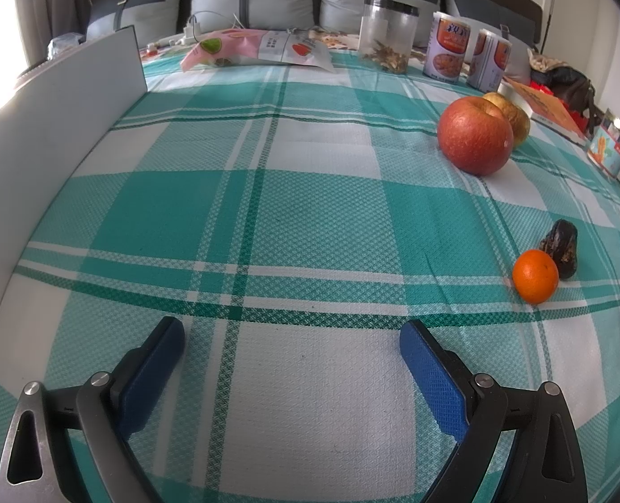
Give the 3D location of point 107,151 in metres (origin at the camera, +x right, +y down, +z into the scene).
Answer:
(-0.182, -0.090, 0.189)

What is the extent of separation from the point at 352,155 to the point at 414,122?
3.93 inches

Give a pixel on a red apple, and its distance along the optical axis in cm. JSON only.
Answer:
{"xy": [475, 136], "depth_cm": 16.6}

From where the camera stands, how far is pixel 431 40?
0.313 metres

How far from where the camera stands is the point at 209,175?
0.170 metres

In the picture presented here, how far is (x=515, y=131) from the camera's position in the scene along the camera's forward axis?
0.212 metres

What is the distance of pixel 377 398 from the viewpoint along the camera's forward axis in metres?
0.099

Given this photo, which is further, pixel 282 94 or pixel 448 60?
pixel 448 60

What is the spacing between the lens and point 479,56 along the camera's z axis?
1.057 feet

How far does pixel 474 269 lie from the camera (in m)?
0.139

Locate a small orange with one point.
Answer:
(535, 276)

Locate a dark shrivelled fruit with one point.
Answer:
(561, 245)

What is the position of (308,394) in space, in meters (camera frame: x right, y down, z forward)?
(0.000, 0.057, 0.099)

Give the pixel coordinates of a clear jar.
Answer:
(388, 39)

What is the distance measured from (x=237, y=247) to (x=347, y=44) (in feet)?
3.023

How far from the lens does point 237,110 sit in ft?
0.750

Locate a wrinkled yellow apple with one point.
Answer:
[512, 114]

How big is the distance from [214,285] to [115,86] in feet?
0.879

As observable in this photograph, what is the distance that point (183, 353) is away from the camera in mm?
104

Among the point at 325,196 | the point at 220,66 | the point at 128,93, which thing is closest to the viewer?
the point at 325,196

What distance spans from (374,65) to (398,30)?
0.247 ft

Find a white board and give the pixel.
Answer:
(34, 128)

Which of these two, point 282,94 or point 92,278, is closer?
point 92,278
